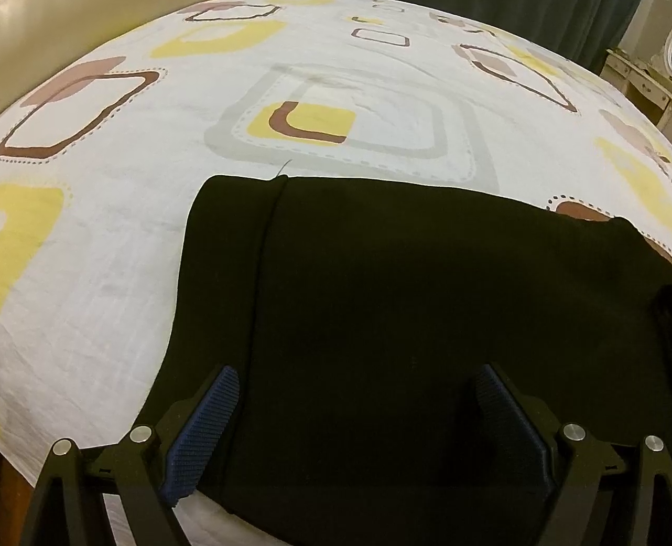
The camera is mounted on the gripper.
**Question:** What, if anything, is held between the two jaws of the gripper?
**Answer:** Nothing appears to be held

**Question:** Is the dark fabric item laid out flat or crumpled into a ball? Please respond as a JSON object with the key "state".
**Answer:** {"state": "laid out flat"}

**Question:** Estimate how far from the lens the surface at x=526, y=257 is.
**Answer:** 14.6 cm

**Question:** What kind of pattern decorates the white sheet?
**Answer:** The sheet is decorated with rounded quadrilateral shapes in yellow, brown and grey, some with dotted outlines.

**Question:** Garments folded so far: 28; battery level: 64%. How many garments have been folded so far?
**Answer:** 28 garments

